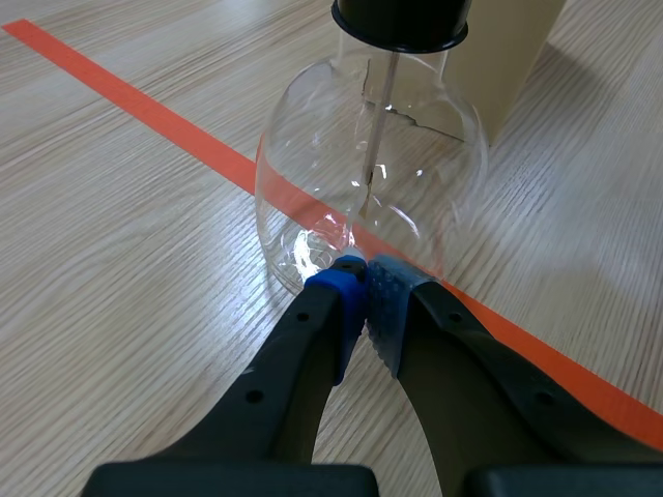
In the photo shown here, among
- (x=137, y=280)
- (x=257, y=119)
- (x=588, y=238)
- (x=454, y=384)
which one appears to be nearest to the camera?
(x=454, y=384)

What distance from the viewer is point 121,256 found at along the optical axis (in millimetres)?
201

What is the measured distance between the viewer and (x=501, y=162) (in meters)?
0.260

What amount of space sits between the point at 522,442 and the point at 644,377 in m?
0.164

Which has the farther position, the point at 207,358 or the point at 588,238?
the point at 588,238

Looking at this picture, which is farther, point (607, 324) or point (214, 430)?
point (607, 324)

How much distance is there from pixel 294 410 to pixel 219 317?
0.413 ft

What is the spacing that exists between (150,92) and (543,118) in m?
0.277

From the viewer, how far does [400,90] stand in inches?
4.86

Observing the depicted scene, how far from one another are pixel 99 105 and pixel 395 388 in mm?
258

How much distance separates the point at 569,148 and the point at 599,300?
0.119 metres

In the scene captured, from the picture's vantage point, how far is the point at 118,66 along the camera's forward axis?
0.293 m

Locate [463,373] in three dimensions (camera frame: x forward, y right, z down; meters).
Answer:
(0.081, 0.025, 0.023)

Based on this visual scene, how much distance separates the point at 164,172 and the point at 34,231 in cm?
7.2

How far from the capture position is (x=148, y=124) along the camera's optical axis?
0.258m

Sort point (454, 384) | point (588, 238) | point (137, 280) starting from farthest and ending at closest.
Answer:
1. point (588, 238)
2. point (137, 280)
3. point (454, 384)

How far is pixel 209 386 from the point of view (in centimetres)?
16.8

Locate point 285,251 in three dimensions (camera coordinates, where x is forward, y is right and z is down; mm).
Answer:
(191, -23, -3)

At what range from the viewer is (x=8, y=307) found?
182 millimetres

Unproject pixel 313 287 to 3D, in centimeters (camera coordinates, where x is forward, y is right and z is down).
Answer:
(10.8, -0.6, 0.8)

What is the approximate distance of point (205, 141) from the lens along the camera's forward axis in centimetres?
25.3

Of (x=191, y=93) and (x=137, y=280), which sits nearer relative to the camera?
(x=137, y=280)

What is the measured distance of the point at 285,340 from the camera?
0.084 meters
